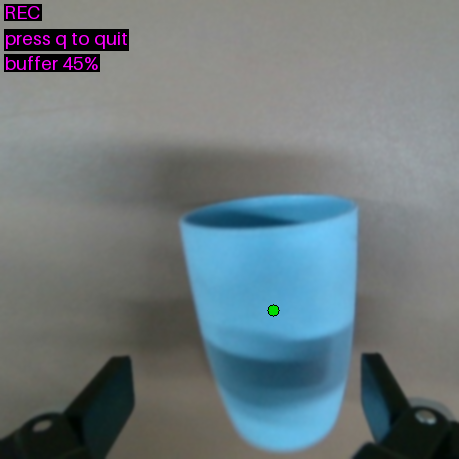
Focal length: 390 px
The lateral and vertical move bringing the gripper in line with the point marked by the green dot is 1.1cm right and 2.6cm up.
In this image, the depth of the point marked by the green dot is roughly 15.0cm.
